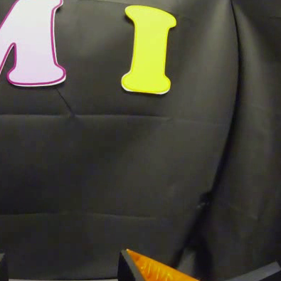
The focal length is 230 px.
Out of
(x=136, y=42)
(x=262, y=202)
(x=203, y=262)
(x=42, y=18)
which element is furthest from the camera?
(x=203, y=262)

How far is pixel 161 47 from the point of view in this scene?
1.885ft

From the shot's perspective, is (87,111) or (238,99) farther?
(238,99)

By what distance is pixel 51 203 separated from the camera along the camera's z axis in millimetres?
573

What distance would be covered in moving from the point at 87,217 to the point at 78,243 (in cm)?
12.0

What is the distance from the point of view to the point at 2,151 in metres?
0.487

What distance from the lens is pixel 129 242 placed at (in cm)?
71.9

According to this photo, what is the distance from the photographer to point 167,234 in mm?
772

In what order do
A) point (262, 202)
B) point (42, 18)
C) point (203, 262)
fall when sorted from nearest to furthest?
1. point (42, 18)
2. point (262, 202)
3. point (203, 262)

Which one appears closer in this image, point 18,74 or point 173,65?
point 18,74

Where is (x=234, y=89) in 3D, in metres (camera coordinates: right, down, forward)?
(0.316, -0.191, 0.701)

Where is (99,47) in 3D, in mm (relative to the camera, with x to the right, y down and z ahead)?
(-81, -257, 515)

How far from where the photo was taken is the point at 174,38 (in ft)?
1.915

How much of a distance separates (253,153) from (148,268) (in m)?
0.680

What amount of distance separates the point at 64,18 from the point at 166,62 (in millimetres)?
283

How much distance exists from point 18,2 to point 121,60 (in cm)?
30.1

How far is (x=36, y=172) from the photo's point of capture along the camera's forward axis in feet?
1.758

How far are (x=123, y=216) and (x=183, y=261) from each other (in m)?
0.418

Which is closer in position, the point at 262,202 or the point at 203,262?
the point at 262,202

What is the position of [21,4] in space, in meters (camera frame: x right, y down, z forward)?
(-0.238, -0.386, 0.412)

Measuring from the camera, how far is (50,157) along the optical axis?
0.540 m

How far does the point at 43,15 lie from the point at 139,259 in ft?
1.862

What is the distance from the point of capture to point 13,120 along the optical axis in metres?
0.482
